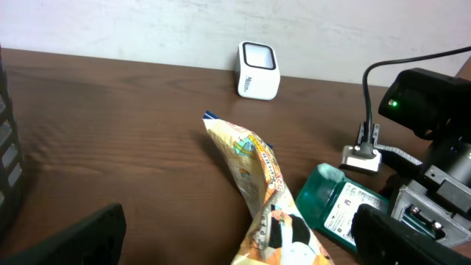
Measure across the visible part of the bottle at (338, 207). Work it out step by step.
True span ≈ 6.8 cm
Opposite edges: (323, 233), (355, 182)
Span in pixels = √((355 - 323)² + (233 - 182)²) = 60 px
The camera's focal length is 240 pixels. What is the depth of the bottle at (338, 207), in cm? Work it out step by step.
Depth = focal length · true span / span in pixels = 240 · 6.8 / 60 = 27.2 cm
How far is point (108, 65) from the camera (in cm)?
50.2
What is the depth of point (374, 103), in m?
0.65
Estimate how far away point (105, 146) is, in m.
0.32
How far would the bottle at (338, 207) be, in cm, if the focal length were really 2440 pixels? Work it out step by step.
Depth = focal length · true span / span in pixels = 2440 · 6.8 / 60 = 276.5 cm
